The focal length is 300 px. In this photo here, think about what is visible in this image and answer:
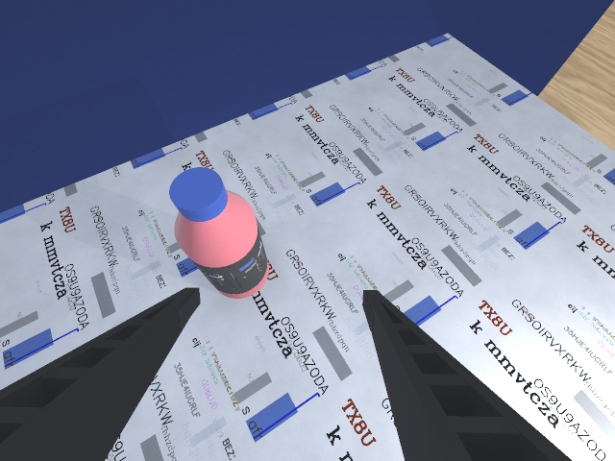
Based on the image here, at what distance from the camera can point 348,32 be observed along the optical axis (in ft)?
6.88

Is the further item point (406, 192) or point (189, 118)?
point (189, 118)

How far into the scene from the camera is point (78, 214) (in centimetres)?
31.9

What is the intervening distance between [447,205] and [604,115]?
54.57 inches

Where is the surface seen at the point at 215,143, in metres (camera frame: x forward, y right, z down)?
(0.367, -0.112, -0.106)

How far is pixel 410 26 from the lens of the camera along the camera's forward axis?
2139 mm

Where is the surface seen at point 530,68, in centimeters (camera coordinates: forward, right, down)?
(193.1, 142.9, -103.6)

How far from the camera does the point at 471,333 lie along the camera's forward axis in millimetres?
266

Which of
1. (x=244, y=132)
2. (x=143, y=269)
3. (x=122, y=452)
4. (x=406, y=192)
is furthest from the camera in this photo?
(x=244, y=132)

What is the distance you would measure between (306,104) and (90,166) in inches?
62.05

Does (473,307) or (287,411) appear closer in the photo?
(287,411)

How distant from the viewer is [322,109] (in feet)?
1.30

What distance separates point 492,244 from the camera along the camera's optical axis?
0.31 m

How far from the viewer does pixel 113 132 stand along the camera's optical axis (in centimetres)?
163.8

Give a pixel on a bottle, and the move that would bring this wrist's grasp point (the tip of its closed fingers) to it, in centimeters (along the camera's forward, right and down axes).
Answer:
(219, 232), offset (8.8, -4.6, -2.0)

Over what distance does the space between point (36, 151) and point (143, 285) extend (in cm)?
185.3

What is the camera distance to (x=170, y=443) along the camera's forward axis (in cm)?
22.7

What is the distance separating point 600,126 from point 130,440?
173.1 cm
